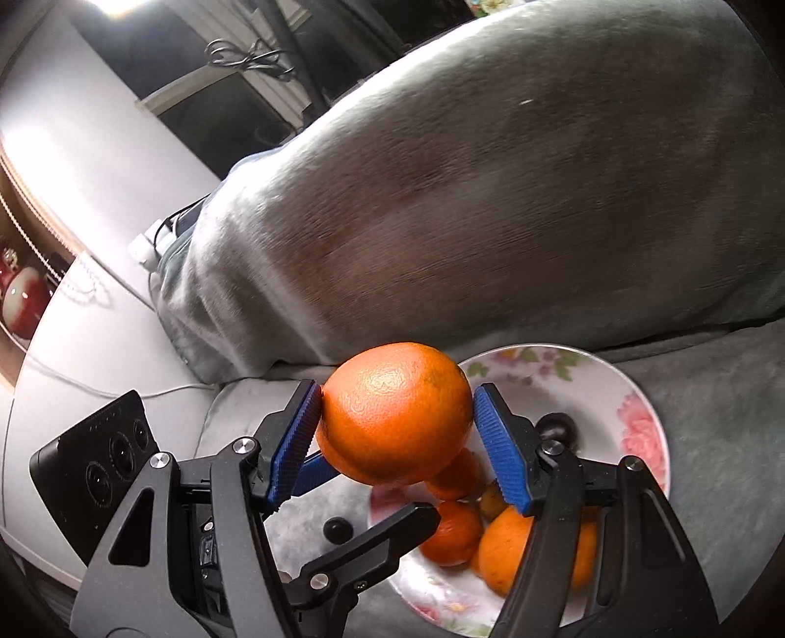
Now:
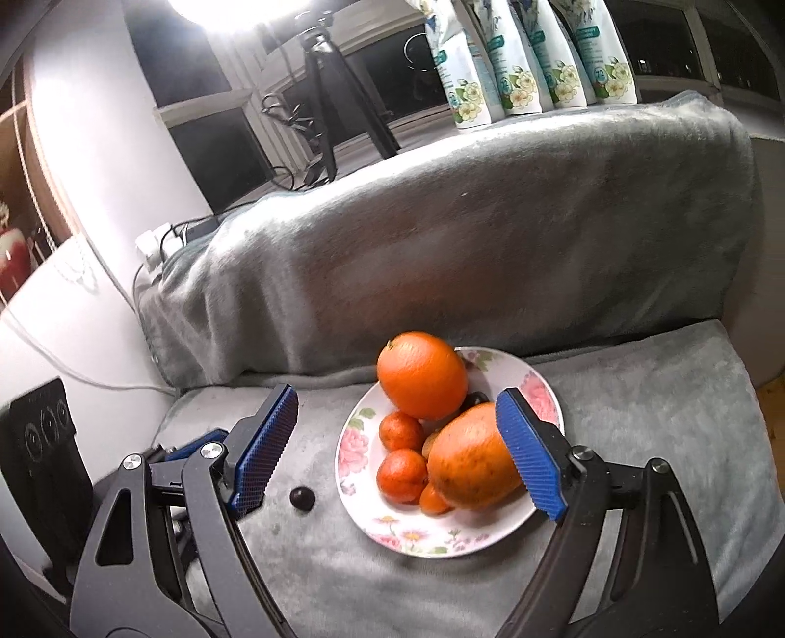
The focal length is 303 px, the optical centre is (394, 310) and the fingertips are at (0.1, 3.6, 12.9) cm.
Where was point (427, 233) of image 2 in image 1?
[466, 182]
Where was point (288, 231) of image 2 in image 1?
[253, 212]
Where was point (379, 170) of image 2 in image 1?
[365, 89]
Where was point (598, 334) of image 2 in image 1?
[715, 320]
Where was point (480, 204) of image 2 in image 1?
[557, 120]
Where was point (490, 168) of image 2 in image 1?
[568, 48]
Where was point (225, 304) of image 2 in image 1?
[223, 306]
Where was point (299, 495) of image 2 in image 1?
[334, 528]
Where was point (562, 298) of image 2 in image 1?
[682, 273]
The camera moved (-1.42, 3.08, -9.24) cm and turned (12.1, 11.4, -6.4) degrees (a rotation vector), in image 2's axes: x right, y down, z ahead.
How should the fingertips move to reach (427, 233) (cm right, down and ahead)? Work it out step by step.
Same point in image 1: (466, 182)
Lens distortion: too large to triangulate
Estimated depth ≈ 20.8 cm
Right of the camera = (x - centre x) · depth / focal length = (427 - 394) · 20.8 / 303 = 2.3 cm
Down from the camera = (y - centre y) · depth / focal length = (233 - 310) · 20.8 / 303 = -5.3 cm
Offset = (right, down, depth) - fingertips = (2.3, -5.3, 20.8) - (0.1, 3.6, 12.9) = (2.2, -8.9, 7.9) cm
Between the fingers? no
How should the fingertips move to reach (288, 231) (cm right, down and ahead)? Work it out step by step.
Same point in image 1: (253, 212)
Lens distortion: large, but it has little effect on this depth
With the camera's turn undone = (253, 212) rotated by (-12.1, -11.4, 6.4) degrees = (191, 253)
Shift in x = 191 - 288 = -97 px
Pixels from centre = 191 - 394 = -203 px
Depth = (focal length · move right - pixels from centre · move ahead) / shift = (303 · (-1.42) - (-203) · (-9.24)) / (-97) = (-430.26 - 1875.72) / (-97) = -2305.98 / (-97) = 23.8 cm
Right of the camera ≈ -8.9 cm
Down from the camera ≈ -6.6 cm
Offset = (right, down, depth) - fingertips = (-8.9, -6.6, 23.8) - (0.1, 3.6, 12.9) = (-9.0, -10.2, 10.9) cm
Between the fingers? no
